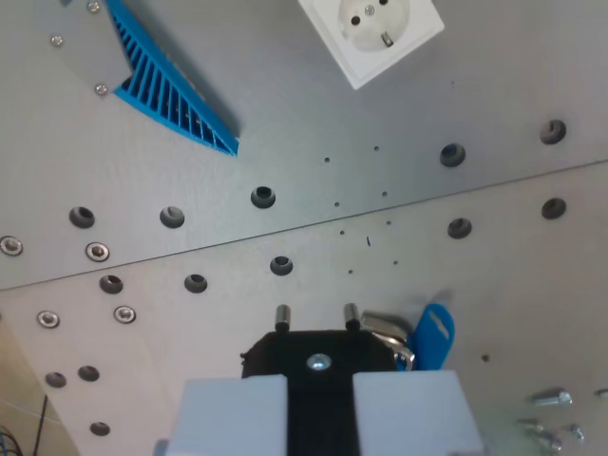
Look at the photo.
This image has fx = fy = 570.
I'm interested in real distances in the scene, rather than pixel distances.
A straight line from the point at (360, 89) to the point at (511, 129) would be 112 mm long.
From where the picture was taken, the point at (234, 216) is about 432 mm away.
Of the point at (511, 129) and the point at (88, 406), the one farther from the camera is the point at (88, 406).
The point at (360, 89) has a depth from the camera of 392 mm.
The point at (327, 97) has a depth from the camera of 393 mm.
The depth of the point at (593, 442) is 553 mm.
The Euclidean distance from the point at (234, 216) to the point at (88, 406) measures 231 mm.
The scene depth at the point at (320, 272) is 458 mm.
